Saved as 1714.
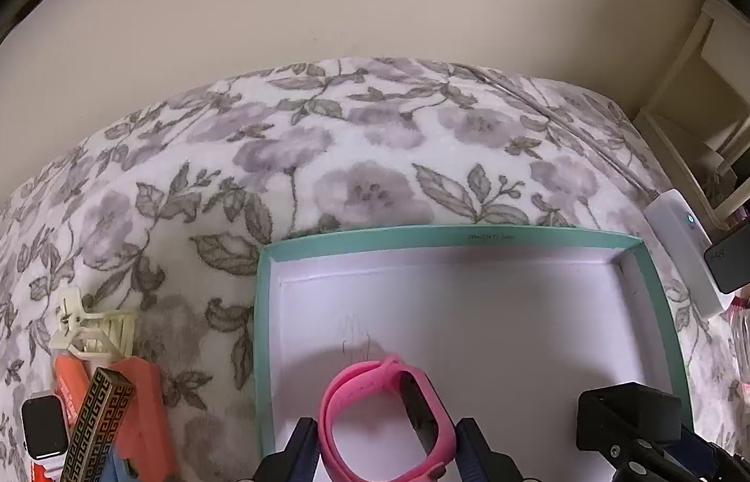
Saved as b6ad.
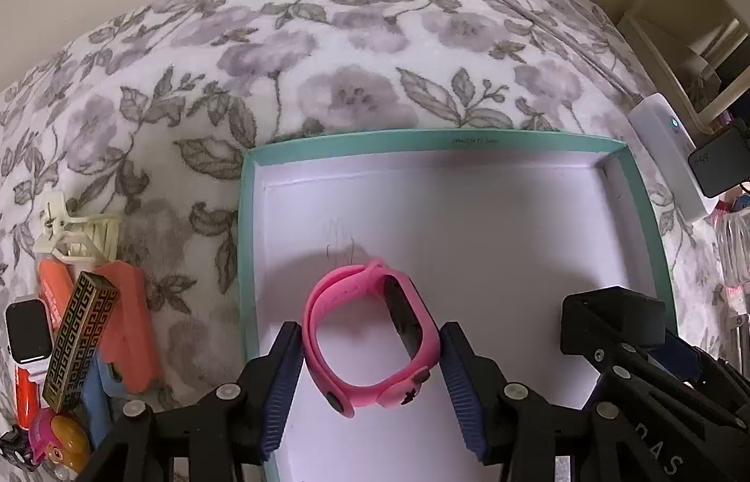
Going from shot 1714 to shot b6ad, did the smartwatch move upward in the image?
yes
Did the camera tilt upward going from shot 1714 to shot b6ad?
no
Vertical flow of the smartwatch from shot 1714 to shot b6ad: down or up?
up
